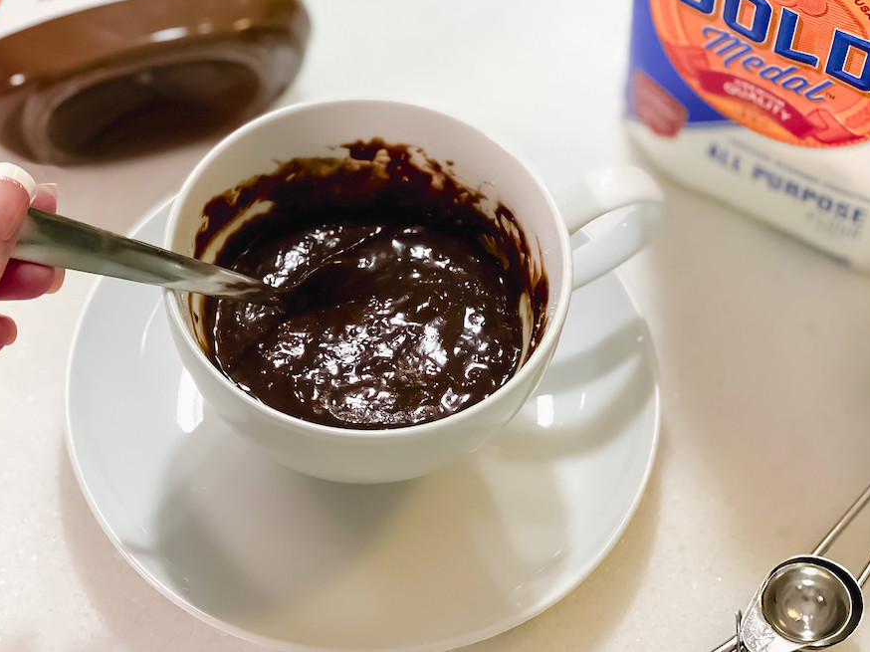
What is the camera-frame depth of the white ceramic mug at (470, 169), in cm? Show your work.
Opposite edges: (163, 238), (645, 238)
Real size across the view ≈ 12.1 cm
Size in the image = 645 - 163 = 482 px
Focal length ≈ 1710 px
Distance = focal length · real size / size in the image = 1710 · 12.1 / 482 = 42.9 cm
